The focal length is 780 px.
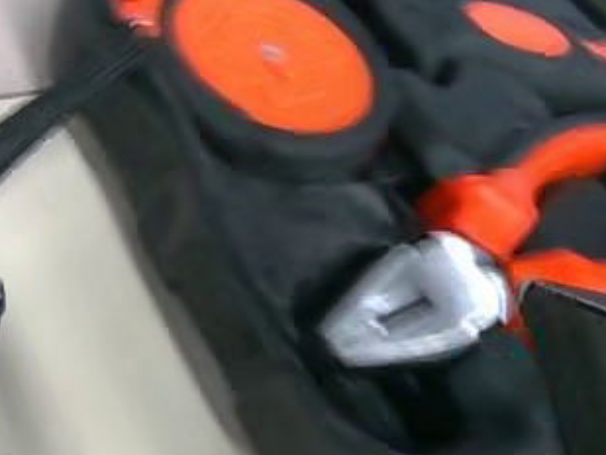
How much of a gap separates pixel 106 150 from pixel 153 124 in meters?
0.02

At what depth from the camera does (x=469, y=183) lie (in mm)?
182

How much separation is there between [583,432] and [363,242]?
71mm

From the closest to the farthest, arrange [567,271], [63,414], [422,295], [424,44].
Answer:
[63,414]
[422,295]
[567,271]
[424,44]

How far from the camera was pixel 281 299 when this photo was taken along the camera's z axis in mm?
137

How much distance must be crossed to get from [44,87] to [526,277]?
11.5 cm

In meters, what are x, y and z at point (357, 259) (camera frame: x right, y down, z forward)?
(0.010, 0.007, 0.155)

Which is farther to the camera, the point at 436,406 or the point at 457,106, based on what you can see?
the point at 457,106

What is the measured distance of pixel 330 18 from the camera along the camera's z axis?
0.19 meters

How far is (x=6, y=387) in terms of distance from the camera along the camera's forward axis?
126mm

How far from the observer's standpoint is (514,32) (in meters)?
0.24

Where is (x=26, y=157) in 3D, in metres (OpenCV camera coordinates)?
(-0.058, -0.015, 0.158)

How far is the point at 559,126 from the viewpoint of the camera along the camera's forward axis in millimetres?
216

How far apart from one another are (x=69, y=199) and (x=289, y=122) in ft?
0.16

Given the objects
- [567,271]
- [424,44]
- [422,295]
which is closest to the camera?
[422,295]

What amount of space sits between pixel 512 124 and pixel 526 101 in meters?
0.01

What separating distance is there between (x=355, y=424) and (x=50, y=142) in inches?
3.46

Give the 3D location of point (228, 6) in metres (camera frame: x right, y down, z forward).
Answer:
(-0.017, -0.048, 0.172)

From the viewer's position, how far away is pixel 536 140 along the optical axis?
20.6 centimetres

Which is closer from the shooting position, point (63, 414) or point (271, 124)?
point (63, 414)

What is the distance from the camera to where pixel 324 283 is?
147 millimetres

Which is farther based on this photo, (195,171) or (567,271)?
(567,271)

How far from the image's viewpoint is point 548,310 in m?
0.10
